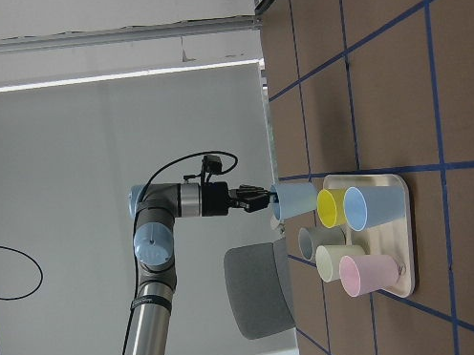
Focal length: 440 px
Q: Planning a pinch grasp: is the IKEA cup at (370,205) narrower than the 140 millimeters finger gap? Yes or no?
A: Yes
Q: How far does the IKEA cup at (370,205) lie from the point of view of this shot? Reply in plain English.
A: In camera coordinates, the IKEA cup at (370,205) has a depth of 728 millimeters.
